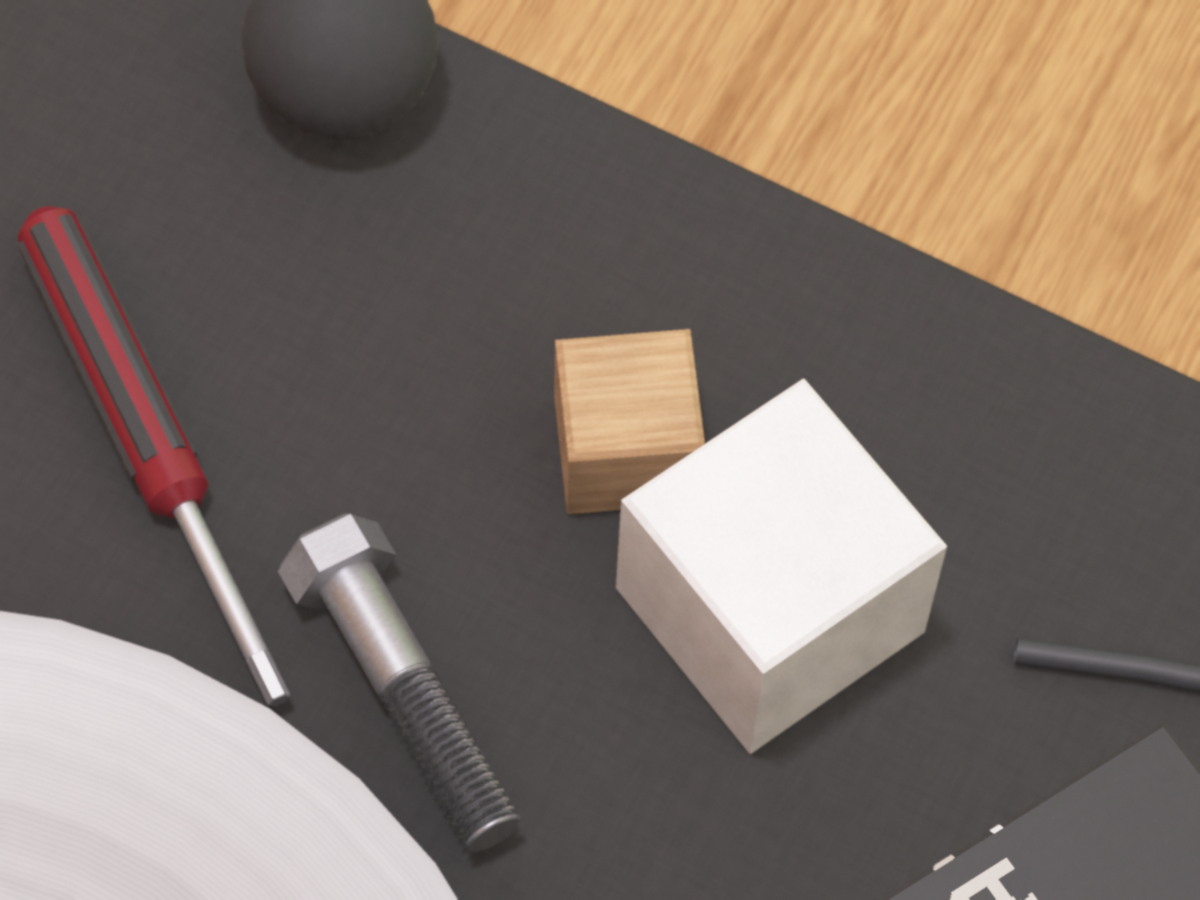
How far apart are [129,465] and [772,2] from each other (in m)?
0.99

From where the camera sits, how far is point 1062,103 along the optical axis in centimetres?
163.8

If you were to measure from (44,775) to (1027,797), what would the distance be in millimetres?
186

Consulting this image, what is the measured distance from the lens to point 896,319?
0.73 meters

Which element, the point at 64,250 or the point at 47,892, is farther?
the point at 64,250

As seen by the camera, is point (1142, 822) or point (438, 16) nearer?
point (1142, 822)

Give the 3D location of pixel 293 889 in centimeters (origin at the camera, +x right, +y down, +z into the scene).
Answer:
(-5.6, 8.1, 66.4)

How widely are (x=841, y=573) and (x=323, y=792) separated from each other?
103 mm

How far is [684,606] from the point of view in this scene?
26.50 inches

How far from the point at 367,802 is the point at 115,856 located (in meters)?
0.05

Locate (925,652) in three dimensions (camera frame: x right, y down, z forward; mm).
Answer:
(63, 39, 702)

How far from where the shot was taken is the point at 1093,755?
69.4cm

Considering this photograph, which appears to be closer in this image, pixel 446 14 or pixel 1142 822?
pixel 1142 822

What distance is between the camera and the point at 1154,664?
697 mm

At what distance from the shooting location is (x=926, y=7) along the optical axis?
1.66m

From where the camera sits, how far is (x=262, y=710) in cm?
67.2

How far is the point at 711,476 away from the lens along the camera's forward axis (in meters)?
0.67
